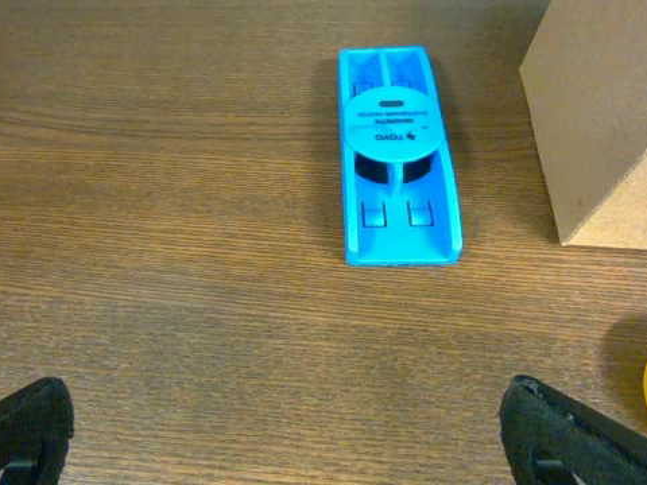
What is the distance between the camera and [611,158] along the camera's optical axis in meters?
0.183

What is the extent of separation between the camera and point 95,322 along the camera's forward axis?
0.202 meters

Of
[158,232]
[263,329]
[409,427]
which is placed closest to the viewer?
[409,427]

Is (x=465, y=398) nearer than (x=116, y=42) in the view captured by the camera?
Yes

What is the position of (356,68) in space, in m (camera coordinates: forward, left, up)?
(0.263, -0.019, 0.104)

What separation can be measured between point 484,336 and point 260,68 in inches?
8.56

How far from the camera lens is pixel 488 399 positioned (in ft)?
0.610

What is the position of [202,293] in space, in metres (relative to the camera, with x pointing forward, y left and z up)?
(0.210, 0.059, -0.025)

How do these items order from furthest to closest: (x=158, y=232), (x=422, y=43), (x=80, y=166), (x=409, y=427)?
(x=422, y=43) → (x=80, y=166) → (x=158, y=232) → (x=409, y=427)

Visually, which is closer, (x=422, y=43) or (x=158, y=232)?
(x=158, y=232)

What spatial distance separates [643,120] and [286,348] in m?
0.163

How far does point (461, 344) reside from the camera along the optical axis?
0.198 meters

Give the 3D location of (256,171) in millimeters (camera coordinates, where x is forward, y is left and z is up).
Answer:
(248, 38, 40)

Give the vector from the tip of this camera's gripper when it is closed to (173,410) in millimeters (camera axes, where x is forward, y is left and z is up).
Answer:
(87, 56, -38)

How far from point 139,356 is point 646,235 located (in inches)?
9.20

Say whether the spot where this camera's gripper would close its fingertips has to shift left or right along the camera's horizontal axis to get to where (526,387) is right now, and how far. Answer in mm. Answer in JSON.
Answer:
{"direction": "right", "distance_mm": 48}

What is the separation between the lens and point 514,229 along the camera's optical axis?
22.8 cm

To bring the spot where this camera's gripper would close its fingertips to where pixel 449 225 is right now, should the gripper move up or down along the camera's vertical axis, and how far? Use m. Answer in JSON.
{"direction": "up", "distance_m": 0.042}

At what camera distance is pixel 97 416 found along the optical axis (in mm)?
180

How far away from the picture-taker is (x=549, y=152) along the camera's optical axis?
0.778 feet

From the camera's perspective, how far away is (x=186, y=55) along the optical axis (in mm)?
301

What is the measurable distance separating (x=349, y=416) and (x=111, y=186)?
0.589 feet

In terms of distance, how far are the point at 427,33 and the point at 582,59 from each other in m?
0.126

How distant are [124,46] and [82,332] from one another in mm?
218

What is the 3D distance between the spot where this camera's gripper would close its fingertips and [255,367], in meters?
0.102

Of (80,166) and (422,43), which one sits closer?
(80,166)

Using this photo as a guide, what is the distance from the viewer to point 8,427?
0.233ft
